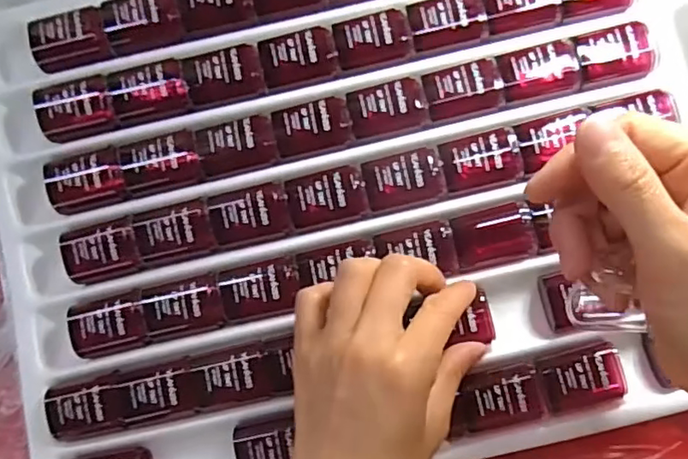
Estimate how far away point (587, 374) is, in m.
0.30
